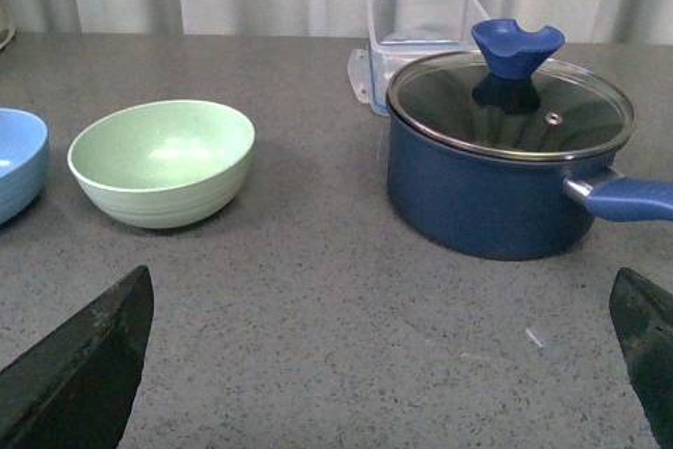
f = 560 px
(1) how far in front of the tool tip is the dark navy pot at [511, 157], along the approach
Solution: 20.8 cm
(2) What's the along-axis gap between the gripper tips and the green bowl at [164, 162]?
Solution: 32.5 cm
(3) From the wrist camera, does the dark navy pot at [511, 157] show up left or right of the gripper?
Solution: Right
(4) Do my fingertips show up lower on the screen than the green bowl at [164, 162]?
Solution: Yes
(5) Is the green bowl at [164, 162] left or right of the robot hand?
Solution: Left
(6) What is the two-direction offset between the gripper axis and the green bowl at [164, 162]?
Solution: 14.4 cm left and 16.9 cm down
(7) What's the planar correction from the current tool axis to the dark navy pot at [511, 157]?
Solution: 10.1 cm right and 9.5 cm down
